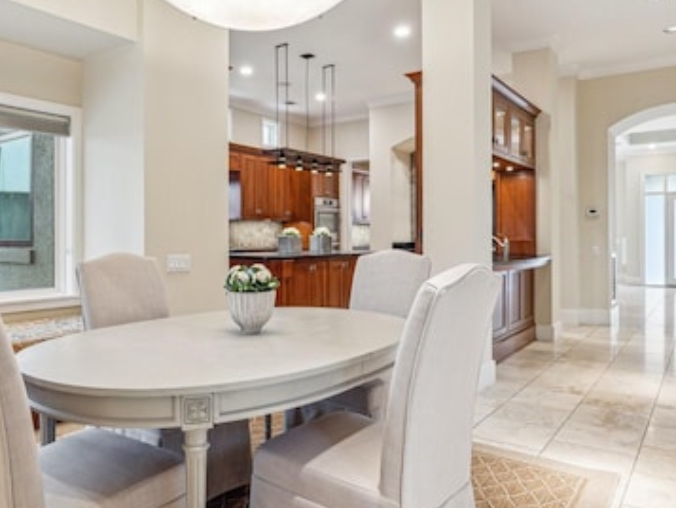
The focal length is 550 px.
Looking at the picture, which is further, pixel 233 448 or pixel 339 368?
pixel 233 448

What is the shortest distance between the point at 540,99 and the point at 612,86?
1.57m

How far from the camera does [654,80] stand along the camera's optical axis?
22.8 feet

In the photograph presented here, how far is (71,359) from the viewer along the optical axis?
1670 millimetres

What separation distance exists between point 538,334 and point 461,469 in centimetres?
478

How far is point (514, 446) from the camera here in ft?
10.3

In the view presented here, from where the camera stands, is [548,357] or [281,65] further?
[281,65]

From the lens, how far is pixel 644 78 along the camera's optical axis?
22.9 feet

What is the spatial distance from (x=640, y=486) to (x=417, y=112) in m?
2.76

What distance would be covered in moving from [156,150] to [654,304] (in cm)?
878

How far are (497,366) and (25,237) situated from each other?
393cm

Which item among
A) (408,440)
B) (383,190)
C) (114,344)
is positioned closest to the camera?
(408,440)

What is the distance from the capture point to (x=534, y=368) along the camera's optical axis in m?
4.93

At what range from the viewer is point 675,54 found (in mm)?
6621

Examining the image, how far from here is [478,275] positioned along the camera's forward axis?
63.8 inches

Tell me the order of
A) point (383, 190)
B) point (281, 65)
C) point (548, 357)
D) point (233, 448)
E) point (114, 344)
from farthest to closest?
point (383, 190)
point (281, 65)
point (548, 357)
point (233, 448)
point (114, 344)

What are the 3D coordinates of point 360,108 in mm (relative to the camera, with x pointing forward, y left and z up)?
(8887, -326, 2322)

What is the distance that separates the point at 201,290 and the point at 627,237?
11.7 metres

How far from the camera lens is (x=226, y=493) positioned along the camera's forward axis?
2428 millimetres

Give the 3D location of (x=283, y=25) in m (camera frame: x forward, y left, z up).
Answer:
(2.27, 0.24, 0.95)

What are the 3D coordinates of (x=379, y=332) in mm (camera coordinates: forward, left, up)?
(2165, -150, -300)

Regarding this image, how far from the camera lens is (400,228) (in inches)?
337

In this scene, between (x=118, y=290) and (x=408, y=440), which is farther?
(x=118, y=290)
